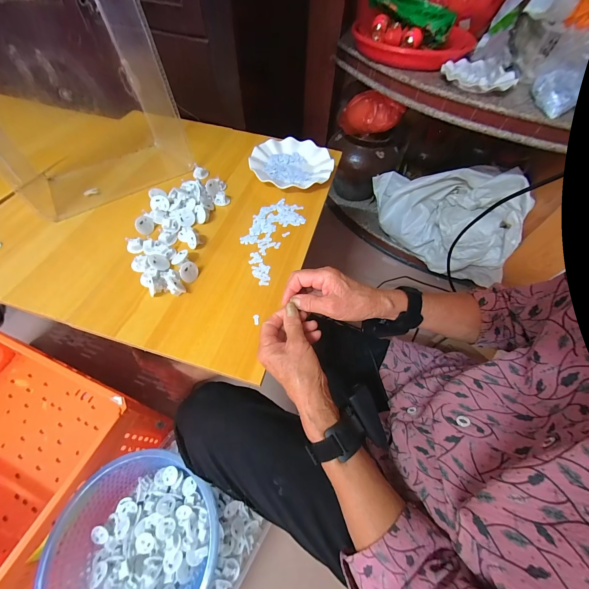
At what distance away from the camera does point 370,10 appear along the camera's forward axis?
0.780m

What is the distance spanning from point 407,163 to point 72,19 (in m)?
1.191

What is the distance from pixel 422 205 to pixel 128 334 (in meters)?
1.005

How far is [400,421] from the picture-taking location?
0.354 metres

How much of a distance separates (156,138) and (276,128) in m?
0.651

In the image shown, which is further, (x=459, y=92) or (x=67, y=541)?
(x=459, y=92)

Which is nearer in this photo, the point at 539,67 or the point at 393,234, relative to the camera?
the point at 539,67

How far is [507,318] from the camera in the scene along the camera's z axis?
0.353 m

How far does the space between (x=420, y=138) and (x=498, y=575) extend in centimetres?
141.9

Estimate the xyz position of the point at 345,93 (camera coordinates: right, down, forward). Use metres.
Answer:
(0.214, -0.840, 1.102)

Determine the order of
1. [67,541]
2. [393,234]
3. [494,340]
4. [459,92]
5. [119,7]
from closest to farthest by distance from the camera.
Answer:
[494,340] < [67,541] < [119,7] < [459,92] < [393,234]

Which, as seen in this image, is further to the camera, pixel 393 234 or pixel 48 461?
pixel 393 234

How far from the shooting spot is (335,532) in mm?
308

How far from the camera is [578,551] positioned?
14.9 centimetres

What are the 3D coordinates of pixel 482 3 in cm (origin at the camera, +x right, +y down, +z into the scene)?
(54.8, -84.9, 77.1)

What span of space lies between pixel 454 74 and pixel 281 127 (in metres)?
0.652

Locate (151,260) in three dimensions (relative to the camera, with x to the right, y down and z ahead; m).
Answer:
(-0.231, -0.055, 0.426)

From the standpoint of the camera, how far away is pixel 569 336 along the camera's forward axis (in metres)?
0.245

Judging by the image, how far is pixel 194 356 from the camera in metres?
0.368

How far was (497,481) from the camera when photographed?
0.678 feet

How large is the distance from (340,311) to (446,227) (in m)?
0.770

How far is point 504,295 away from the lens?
1.185 feet

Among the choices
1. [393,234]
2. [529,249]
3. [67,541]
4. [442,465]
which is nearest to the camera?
[442,465]
